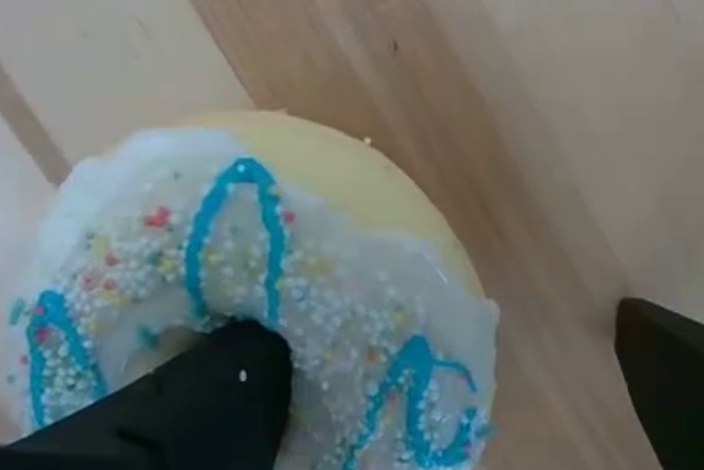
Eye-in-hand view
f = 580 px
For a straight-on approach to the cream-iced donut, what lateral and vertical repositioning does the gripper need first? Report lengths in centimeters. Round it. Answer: left: 3cm / up: 3cm
